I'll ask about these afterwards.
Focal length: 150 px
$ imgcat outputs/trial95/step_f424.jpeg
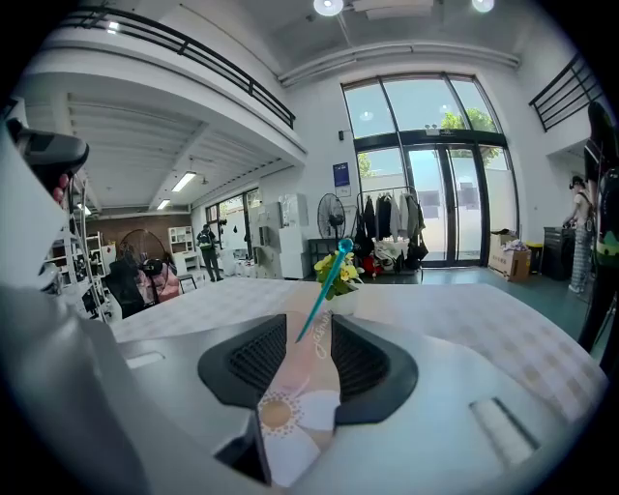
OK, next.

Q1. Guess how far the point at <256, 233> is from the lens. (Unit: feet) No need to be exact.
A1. Looks like 10 ft.

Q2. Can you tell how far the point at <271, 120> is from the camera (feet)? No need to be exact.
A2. Depth: 6 ft.

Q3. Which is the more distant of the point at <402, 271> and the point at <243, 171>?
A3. The point at <243, 171> is further away.

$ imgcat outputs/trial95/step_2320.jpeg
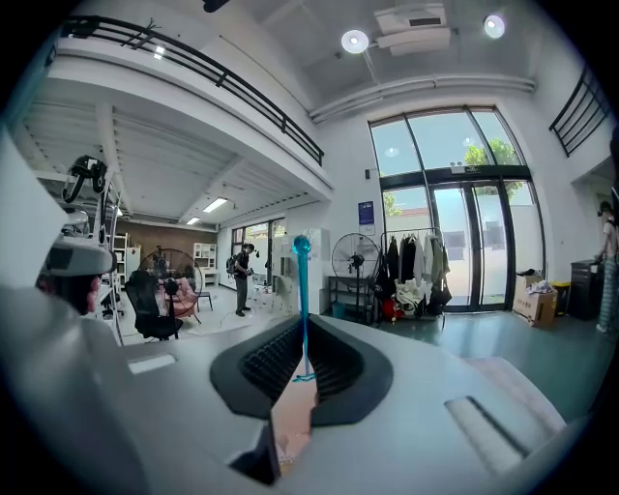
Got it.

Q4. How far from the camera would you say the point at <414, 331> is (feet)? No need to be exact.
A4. Around 5 ft.

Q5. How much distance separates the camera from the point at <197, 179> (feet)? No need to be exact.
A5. Its depth is about 8 ft.

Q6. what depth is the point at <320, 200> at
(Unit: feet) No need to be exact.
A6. I'd say 11 ft.

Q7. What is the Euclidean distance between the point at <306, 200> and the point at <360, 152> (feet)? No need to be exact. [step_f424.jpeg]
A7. Roughly 5 ft in a straight line.

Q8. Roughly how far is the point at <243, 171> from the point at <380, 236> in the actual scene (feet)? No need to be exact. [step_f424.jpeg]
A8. That's roughly 11 ft.

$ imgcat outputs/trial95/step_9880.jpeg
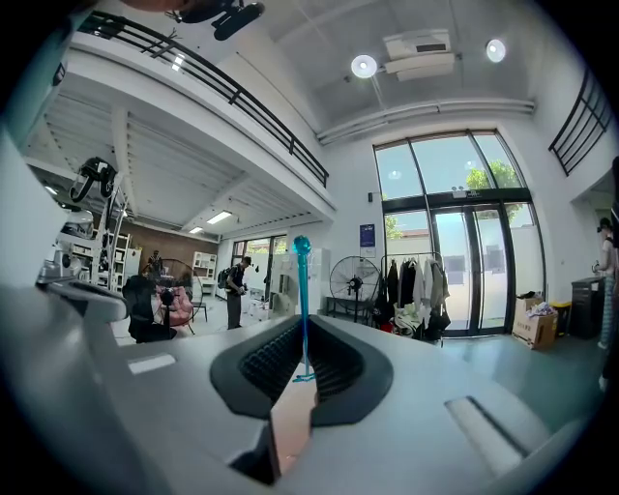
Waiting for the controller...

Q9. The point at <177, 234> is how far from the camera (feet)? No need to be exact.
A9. I'd say 14 ft.

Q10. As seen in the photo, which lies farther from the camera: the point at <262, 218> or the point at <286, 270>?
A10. The point at <262, 218>.

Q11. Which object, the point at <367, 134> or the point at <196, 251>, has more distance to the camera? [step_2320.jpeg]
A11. The point at <196, 251>, it's more distant.

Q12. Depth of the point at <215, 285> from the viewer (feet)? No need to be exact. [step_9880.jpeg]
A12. The depth is 17 ft.

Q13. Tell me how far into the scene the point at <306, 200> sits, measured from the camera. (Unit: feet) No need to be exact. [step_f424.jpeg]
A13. Its depth is about 10 ft.

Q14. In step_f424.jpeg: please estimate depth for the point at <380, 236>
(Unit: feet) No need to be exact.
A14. Around 7 ft.

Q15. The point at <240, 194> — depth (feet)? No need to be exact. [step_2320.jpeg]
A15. I'd say 11 ft.

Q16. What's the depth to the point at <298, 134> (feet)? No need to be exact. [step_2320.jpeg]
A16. I'd estimate 8 ft.

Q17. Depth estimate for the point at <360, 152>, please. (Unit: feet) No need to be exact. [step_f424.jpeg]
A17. It's about 8 ft away.

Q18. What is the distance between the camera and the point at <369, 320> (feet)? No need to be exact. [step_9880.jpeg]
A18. Maybe 7 ft.

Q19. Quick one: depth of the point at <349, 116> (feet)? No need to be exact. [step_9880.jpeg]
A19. 11 ft or so.

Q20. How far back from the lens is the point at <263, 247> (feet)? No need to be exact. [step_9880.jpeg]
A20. Approximately 15 ft.

